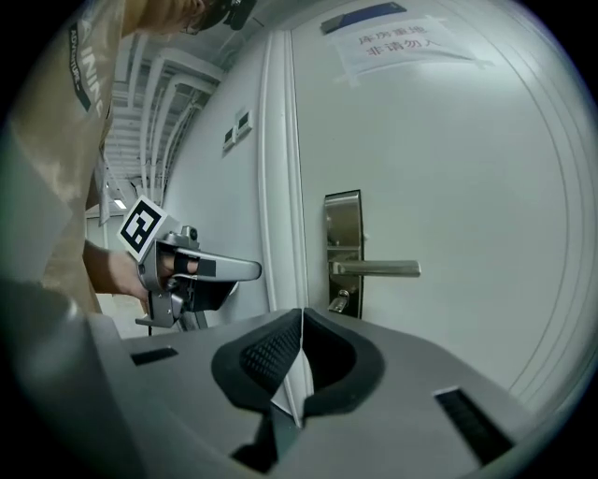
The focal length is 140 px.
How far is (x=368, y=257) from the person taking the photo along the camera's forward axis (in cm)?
23.8

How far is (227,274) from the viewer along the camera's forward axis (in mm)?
154

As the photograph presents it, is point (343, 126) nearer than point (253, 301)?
Yes

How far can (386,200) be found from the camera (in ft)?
0.695

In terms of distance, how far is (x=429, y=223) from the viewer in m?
0.175

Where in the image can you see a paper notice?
(397, 42)

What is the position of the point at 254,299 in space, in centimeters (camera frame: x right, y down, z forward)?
(-16.3, 20.9, 45.3)

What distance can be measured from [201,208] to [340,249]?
83.3cm

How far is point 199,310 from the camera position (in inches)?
6.92

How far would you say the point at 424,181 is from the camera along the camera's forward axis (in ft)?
0.563

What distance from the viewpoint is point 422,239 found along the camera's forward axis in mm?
183

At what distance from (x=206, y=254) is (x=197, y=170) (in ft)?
3.230

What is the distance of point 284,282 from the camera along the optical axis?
0.342 metres

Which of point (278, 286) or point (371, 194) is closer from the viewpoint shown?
point (371, 194)

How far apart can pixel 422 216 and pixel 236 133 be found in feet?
2.063

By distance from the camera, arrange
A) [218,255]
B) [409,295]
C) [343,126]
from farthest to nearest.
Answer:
1. [343,126]
2. [409,295]
3. [218,255]

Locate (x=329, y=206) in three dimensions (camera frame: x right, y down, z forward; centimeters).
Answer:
(5.3, -6.4, 26.6)

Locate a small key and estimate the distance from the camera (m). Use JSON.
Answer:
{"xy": [338, 302], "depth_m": 0.234}

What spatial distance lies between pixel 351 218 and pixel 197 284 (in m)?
0.269
